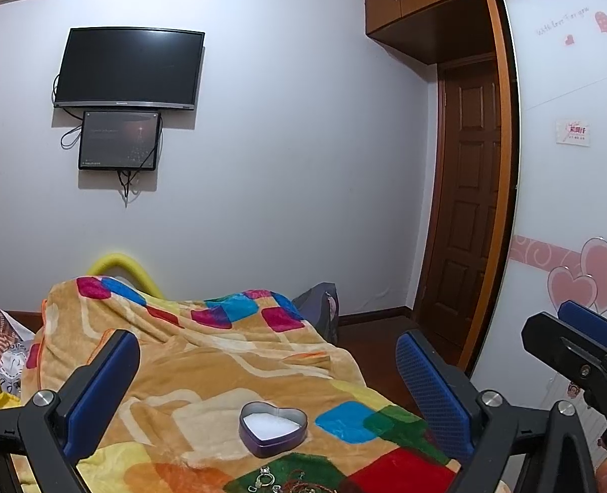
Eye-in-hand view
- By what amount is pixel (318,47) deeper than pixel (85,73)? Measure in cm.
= 60.7
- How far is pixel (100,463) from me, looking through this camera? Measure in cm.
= 24.4
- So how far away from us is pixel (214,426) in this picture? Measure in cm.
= 40.0
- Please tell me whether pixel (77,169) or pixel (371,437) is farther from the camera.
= pixel (77,169)
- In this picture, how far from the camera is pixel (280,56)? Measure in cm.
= 154.2
